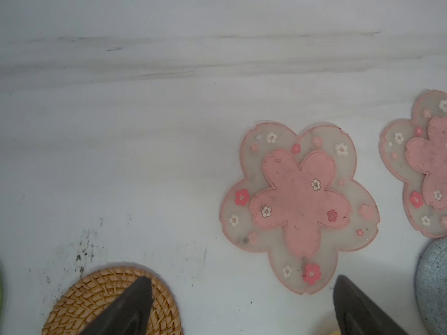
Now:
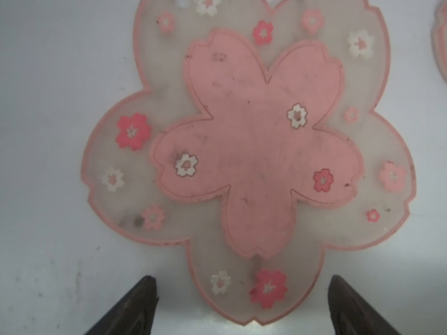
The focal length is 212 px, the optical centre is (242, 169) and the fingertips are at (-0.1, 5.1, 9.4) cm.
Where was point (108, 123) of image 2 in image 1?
[230, 193]
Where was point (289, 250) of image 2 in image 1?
[319, 252]
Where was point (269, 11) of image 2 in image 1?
[298, 139]
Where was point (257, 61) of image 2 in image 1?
[294, 161]
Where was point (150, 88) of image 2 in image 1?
[247, 177]
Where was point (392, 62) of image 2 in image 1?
[357, 157]
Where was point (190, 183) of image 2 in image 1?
[269, 220]
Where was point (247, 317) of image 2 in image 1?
[302, 290]
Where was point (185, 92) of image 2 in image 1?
[263, 177]
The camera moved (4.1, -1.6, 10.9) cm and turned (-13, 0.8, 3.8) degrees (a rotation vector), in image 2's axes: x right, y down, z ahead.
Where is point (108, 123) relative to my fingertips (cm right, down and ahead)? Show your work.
Same point in image 1: (230, 193)
Lens distortion: small
With the camera's turn undone = (230, 193) rotated by (13, -0.8, -3.8) degrees = (227, 146)
Shift in x = 227 - 108 = 119 px
Pixels from centre = 227 - 242 = -15 px
Depth = (focal length * move right - pixels from centre * move ahead) / shift = (212 * 4.1 - (-15) * 10.9) / 119 = (869.2 - (-163.5)) / 119 = 1032.7 / 119 = 8.7 cm
Right of the camera = (x - centre x) * depth / focal length = (108 - 242) * 8.7 / 212 = -5.5 cm
Down from the camera = (y - centre y) * depth / focal length = (123 - 169) * 8.7 / 212 = -1.9 cm
Offset = (right, down, depth) - fingertips = (-5.5, -1.9, 8.7) - (-0.1, 5.1, 9.4) = (-5.4, -7.0, -0.7) cm
Would closing now pinch that exact spot? no
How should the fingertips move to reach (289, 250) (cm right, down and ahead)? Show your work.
Same point in image 1: (319, 252)
Lens distortion: small, but non-square pixels can throw off triangulation
Estimated depth ≈ 10.4 cm
Right of the camera ≈ 2.3 cm
Down from the camera ≈ 3.7 cm
Offset = (right, down, depth) - fingertips = (2.3, 3.7, 10.4) - (-0.1, 5.1, 9.4) = (2.4, -1.4, 1.0) cm
Would closing now pinch that exact spot? maybe
